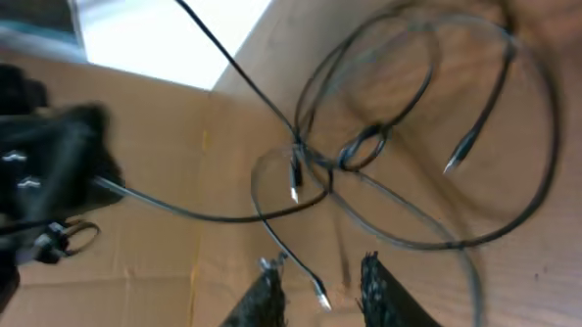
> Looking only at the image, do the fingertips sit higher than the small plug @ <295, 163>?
No.
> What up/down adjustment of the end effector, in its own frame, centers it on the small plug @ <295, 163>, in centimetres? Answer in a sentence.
In the tool frame, the vertical correction needed to align with the small plug @ <295, 163> is 10.9cm down.
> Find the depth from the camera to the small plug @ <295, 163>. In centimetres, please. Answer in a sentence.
In camera coordinates, the small plug @ <295, 163> has a depth of 47.2cm.
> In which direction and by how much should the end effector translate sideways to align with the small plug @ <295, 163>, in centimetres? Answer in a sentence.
The off-center distance of the small plug @ <295, 163> from the gripper centerline is 2.5cm to the left.
